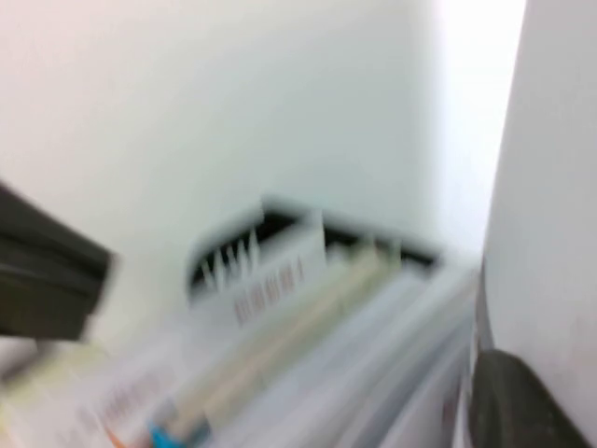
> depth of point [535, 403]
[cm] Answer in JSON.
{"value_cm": 8.9}
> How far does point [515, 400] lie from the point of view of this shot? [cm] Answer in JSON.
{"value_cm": 9.0}
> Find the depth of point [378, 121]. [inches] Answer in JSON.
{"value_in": 18.2}
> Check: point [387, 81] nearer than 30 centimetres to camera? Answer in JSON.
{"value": false}
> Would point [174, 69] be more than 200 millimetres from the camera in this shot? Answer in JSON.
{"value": true}
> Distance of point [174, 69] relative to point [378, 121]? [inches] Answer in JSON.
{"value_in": 6.8}
